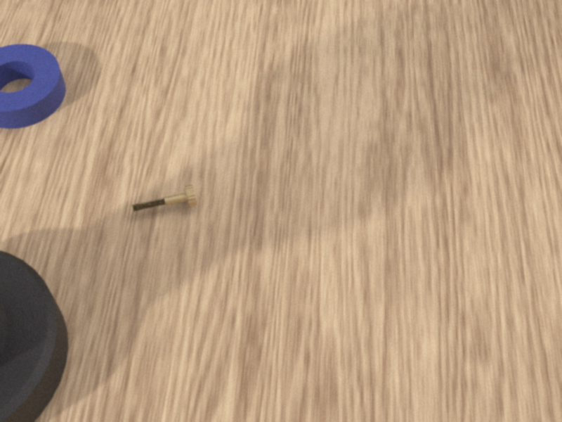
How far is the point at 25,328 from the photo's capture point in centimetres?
41.0

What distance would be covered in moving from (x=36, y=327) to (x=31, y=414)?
48mm

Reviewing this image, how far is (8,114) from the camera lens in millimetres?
524

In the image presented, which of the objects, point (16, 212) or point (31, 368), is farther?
point (16, 212)

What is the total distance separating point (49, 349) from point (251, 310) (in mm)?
122

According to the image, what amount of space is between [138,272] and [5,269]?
0.081 meters

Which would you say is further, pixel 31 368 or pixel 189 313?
pixel 189 313

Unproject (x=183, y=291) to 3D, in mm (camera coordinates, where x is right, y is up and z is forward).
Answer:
(-62, -51, 462)

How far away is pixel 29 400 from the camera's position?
0.395m

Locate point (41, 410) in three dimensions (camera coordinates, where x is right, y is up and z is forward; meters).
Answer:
(-0.135, -0.112, 0.413)

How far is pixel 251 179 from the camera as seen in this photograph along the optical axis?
511 millimetres

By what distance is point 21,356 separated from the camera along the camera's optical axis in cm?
40.1

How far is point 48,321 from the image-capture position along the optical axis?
16.26 inches

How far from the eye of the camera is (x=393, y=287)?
0.464m

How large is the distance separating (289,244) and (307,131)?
0.098 m

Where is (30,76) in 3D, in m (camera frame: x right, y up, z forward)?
(-0.192, 0.103, 0.561)

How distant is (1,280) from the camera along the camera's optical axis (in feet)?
1.400

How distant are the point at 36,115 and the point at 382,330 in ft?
0.960

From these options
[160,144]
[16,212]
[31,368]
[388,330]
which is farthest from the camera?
[160,144]

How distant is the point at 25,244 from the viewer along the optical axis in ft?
1.580

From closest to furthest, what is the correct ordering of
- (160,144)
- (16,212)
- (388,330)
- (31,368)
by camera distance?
(31,368), (388,330), (16,212), (160,144)

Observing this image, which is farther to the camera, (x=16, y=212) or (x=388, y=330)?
(x=16, y=212)

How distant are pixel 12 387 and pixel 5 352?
21mm
